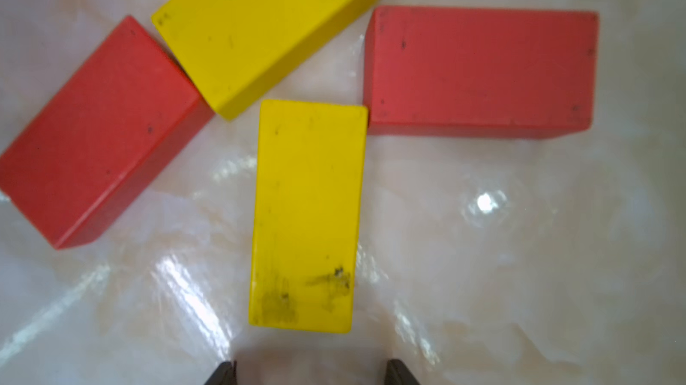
How wide does the slanted yellow oblong block seen at 306,215 measure?
=> 3.0 cm
What distance separates the slanted yellow oblong block seen at 306,215 from the camera?
=> 8.3 cm
